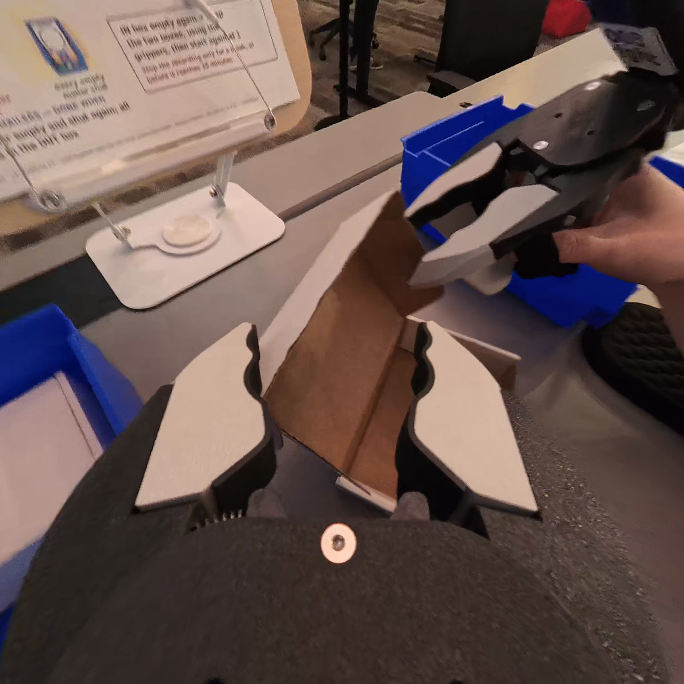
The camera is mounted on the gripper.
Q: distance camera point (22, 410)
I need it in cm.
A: 21.1cm
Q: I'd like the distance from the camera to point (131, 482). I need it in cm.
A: 6.2cm
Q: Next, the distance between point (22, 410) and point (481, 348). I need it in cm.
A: 36.6cm
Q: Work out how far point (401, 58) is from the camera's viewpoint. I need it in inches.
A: 105.9in
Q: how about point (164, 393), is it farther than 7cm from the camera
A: yes
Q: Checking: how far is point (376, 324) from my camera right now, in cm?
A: 24.3cm
